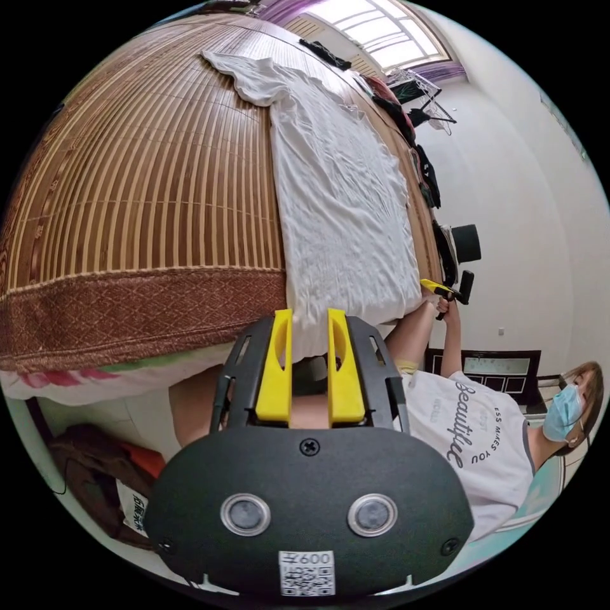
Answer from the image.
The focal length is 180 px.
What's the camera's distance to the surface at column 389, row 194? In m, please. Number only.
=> 0.448
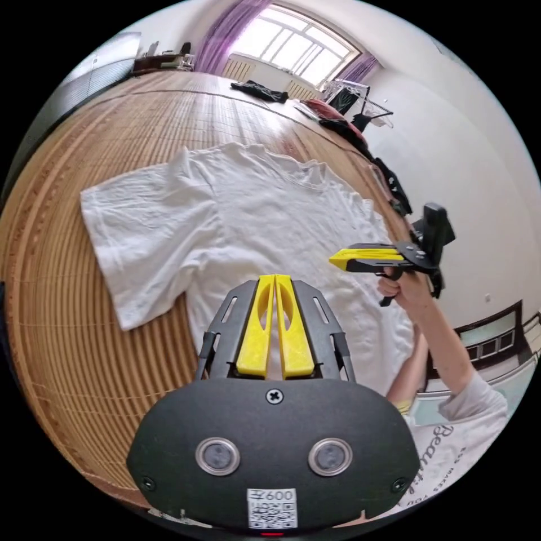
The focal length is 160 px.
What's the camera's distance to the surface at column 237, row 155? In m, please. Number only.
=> 0.253
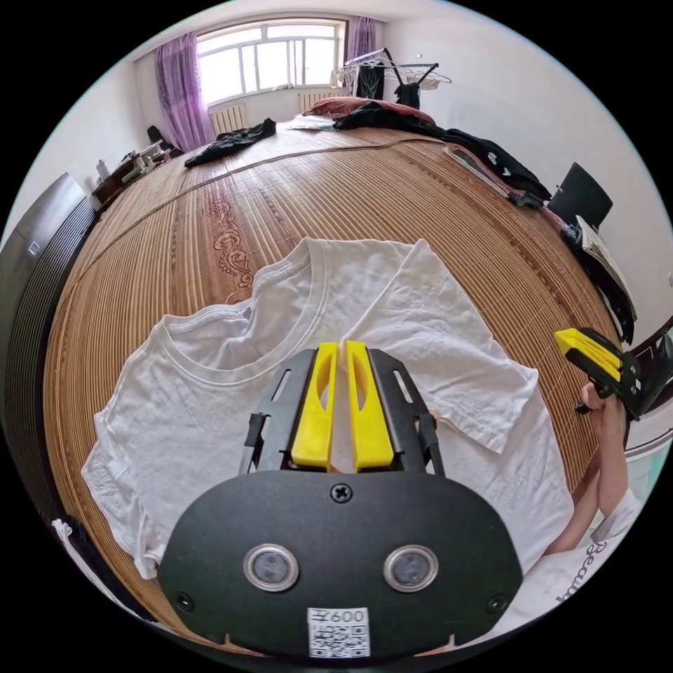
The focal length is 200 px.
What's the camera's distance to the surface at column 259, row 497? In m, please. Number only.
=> 0.043
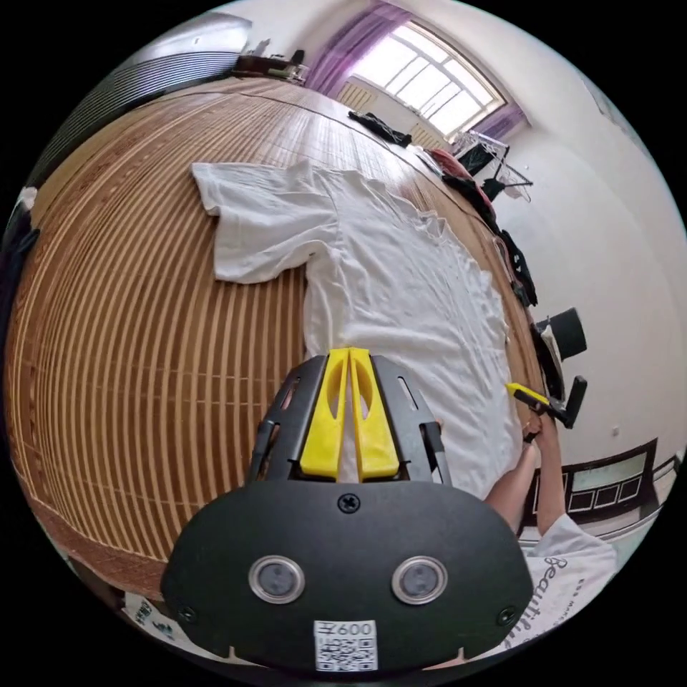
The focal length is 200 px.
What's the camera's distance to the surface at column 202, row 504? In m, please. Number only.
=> 0.093
